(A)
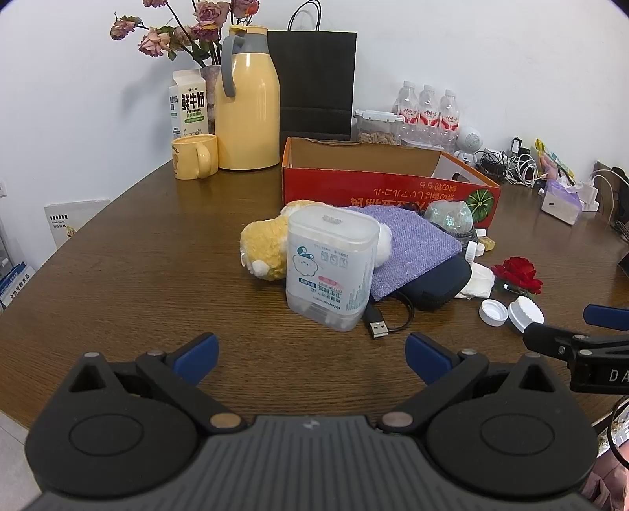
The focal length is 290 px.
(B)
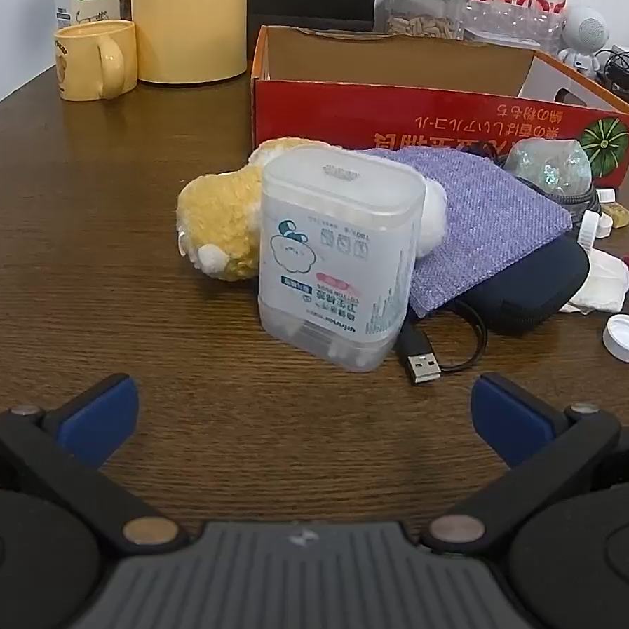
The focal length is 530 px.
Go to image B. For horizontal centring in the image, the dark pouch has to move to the left.
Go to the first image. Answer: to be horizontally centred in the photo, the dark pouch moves left.
